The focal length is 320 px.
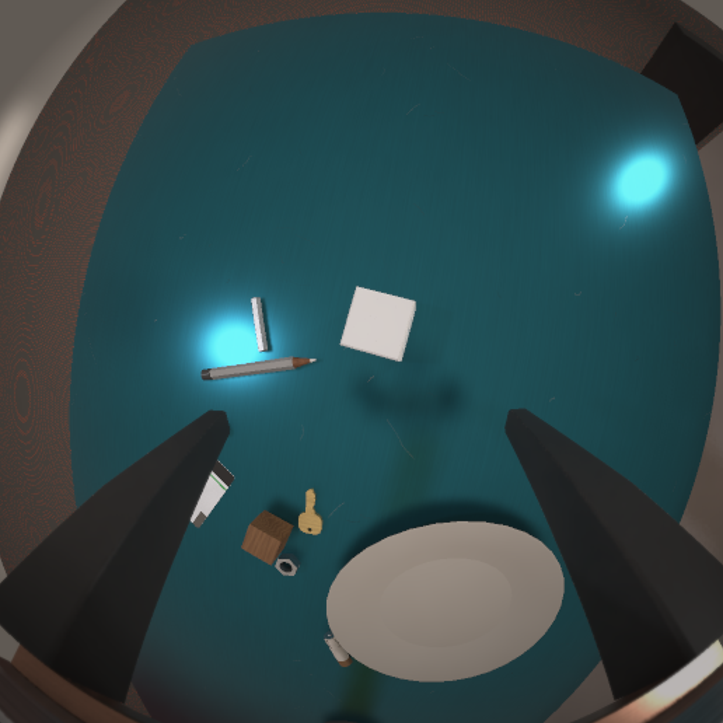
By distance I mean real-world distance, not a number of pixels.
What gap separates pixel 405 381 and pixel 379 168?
0.594 ft

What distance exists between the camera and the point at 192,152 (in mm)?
277

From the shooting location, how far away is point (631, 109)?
19.6cm

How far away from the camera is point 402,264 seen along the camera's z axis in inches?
9.49

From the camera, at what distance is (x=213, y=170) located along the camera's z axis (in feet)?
0.889

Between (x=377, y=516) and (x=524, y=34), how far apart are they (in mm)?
562

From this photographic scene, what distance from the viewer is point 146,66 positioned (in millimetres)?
1224

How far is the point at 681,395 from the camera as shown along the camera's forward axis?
0.198 metres

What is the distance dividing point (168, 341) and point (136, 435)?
0.113 m

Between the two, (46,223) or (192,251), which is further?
(46,223)

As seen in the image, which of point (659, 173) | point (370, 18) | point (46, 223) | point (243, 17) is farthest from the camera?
point (46, 223)

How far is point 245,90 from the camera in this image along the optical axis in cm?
26.8

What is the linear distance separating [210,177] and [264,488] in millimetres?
307

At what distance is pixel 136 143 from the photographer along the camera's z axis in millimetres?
296

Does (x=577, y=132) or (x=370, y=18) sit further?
(x=370, y=18)

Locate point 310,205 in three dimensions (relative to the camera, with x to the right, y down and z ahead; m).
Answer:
(-0.044, -0.133, 0.253)

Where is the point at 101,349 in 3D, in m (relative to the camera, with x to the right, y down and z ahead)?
(-0.304, -0.012, 0.295)
